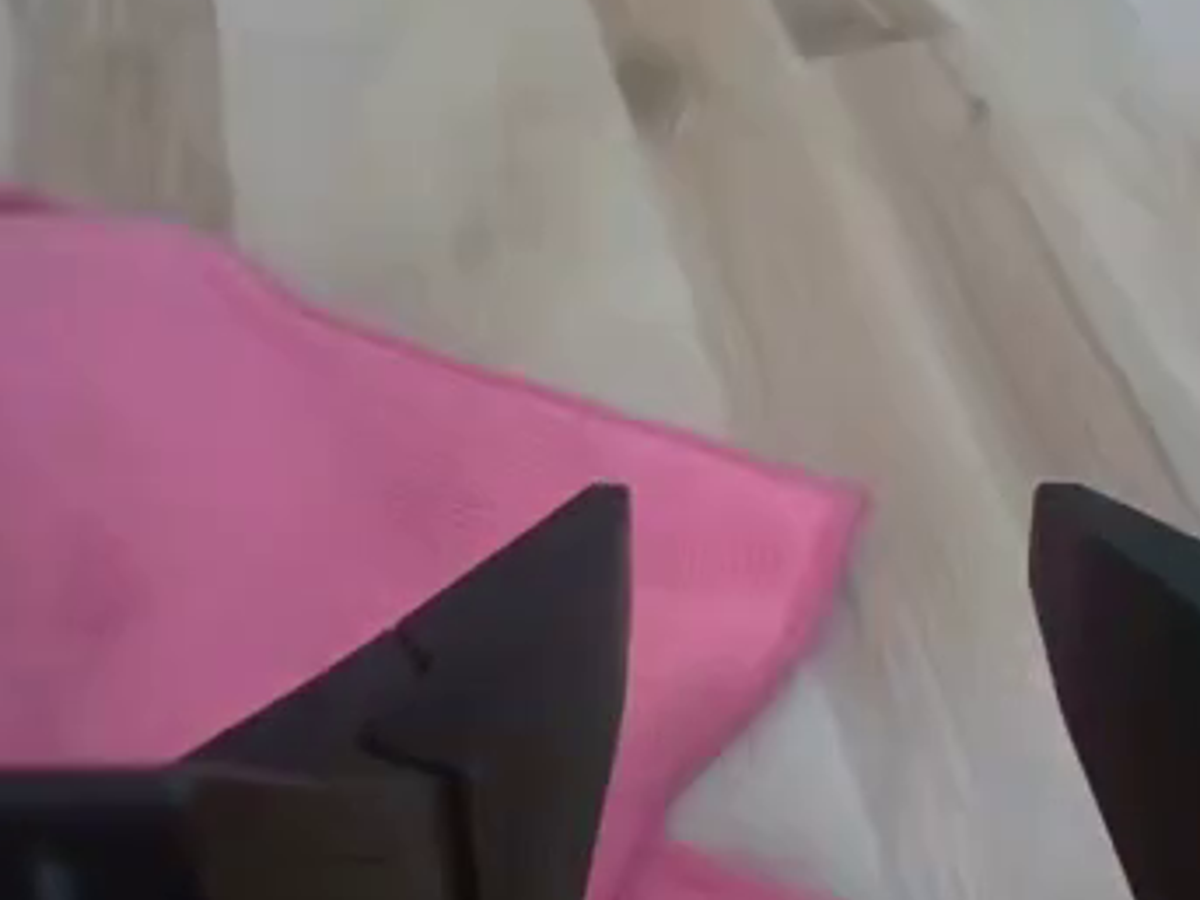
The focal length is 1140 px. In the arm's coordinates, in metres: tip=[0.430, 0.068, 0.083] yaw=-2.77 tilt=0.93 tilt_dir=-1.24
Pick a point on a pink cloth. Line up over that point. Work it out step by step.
Pink cloth: pixel (33, 492)
Where the gripper would land: (761, 747)
Gap right in the image ≈ -0.128 m
Gap up in the image ≈ 0.039 m
Image right, in the arm's axes = (cos(yaw), sin(yaw)) = (cos(-2.77), sin(-2.77)) = (-0.932, -0.363)
Image up, in the arm's axes = (-sin(yaw), cos(yaw)) = (0.363, -0.932)
Move = gap right × image right + gap up × image up = -0.128 × (-0.932, -0.363) + 0.039 × (0.363, -0.932) = (0.133, 0.010) m
New position = tip + move = (0.430, 0.068) + (0.133, 0.010) = (0.563, 0.078) m
Distance to move = √(0.133² + 0.010²) = 0.133 m
Lined up before the move (within 0.02 m)? 0.133 ≥ 0.02, so no
